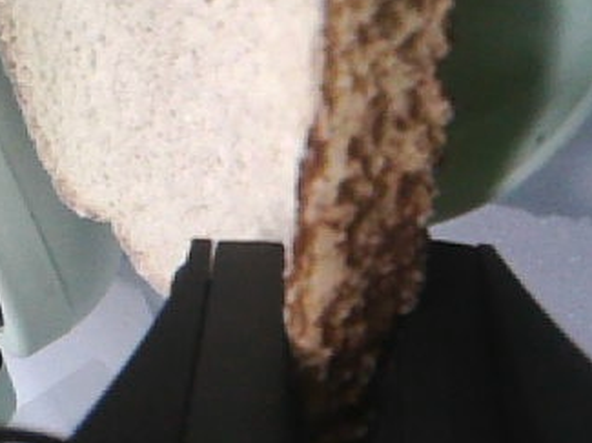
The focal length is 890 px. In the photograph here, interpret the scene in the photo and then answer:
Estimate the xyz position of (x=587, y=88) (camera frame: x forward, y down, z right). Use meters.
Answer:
(0.117, -0.018, 0.039)

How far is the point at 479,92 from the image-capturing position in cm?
12.0

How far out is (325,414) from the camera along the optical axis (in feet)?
0.323

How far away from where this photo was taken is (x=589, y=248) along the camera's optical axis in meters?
0.137

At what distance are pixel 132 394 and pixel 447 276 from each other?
0.039 meters

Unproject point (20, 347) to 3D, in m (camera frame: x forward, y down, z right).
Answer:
(0.236, 0.031, -0.069)

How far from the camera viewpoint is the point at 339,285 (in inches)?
3.61

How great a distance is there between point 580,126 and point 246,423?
6.6 cm

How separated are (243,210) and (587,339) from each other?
0.061 m

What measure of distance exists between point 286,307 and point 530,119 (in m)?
0.047

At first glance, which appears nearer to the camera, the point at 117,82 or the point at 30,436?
the point at 30,436

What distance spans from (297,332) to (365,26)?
0.107 ft

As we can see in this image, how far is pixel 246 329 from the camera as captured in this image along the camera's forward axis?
9.7 cm

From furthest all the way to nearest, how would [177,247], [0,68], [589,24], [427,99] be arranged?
[0,68]
[177,247]
[589,24]
[427,99]

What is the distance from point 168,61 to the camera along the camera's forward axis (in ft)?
0.461

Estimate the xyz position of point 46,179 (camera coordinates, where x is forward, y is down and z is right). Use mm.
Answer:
(229, -11, -62)

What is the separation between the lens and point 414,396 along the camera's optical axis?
0.089 m

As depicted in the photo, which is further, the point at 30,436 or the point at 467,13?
the point at 467,13

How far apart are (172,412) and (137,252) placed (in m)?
0.087

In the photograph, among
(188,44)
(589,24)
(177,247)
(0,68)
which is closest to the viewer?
(589,24)

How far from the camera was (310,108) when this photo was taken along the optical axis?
85 mm

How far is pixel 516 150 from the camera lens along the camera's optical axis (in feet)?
0.410

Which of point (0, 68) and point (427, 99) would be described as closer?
point (427, 99)
